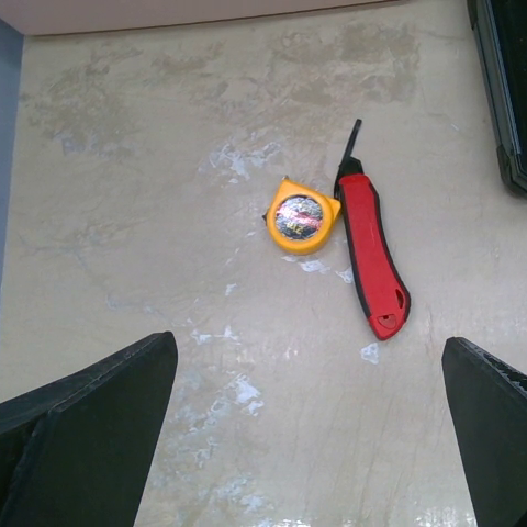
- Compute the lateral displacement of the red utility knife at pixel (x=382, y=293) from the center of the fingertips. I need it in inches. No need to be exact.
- 2 in to the right.
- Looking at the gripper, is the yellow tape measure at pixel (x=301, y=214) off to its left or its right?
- Left.
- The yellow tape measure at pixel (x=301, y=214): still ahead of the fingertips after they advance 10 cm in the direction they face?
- Yes.
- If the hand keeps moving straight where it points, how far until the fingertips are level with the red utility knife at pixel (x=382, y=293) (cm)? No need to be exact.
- 16 cm.
